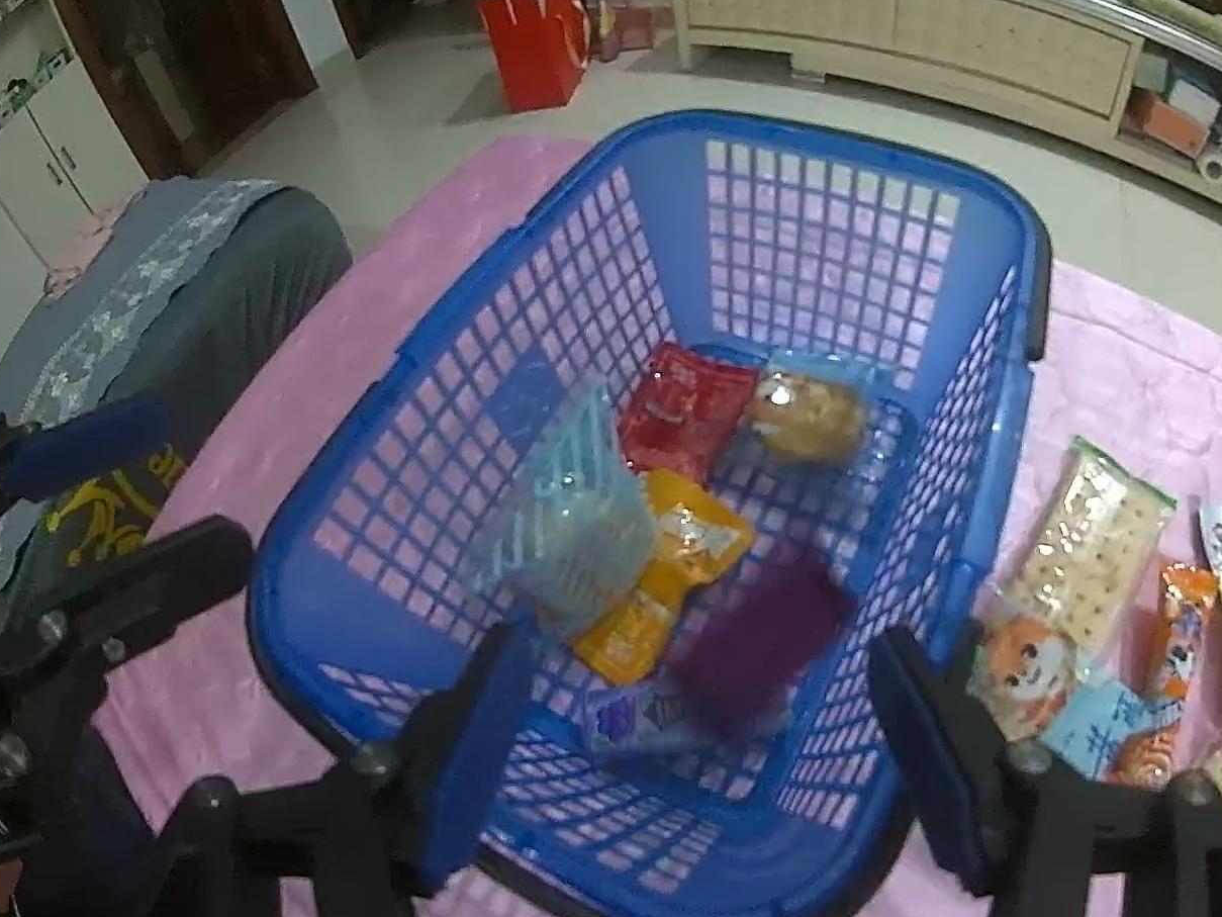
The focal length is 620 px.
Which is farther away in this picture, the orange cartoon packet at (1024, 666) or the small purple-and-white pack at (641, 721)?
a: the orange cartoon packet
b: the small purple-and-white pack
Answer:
b
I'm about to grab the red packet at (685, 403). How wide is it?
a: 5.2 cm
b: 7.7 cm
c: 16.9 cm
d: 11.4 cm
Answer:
a
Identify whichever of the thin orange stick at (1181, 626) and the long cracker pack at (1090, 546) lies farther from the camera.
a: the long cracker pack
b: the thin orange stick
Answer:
a
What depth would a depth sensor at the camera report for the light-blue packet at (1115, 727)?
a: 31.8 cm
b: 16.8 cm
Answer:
b
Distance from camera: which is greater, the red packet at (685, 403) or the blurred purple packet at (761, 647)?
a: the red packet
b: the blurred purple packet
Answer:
a
